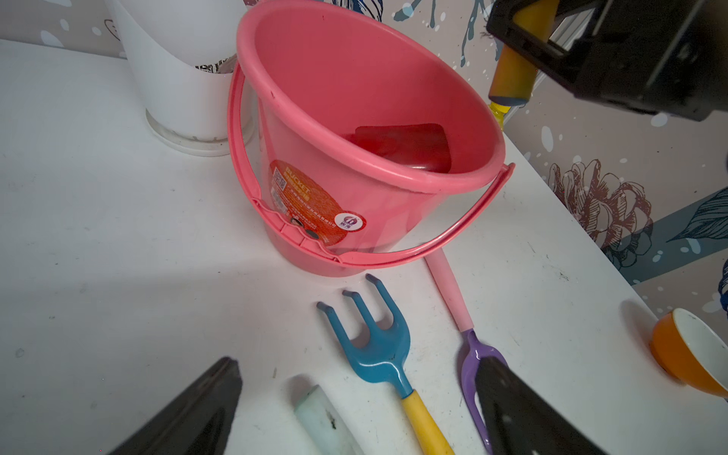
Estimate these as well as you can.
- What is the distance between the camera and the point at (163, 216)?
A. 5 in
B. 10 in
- B. 10 in
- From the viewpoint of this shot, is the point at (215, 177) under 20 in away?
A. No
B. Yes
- B. Yes
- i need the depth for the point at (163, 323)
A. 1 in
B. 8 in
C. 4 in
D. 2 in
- B. 8 in
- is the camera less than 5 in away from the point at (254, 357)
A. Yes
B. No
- B. No
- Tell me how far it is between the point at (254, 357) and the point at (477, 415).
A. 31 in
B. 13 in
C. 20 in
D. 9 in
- D. 9 in
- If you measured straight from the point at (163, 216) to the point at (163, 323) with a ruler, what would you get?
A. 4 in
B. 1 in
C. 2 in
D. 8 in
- A. 4 in
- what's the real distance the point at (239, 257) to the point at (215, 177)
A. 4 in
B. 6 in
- A. 4 in
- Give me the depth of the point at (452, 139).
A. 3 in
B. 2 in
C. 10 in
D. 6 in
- C. 10 in
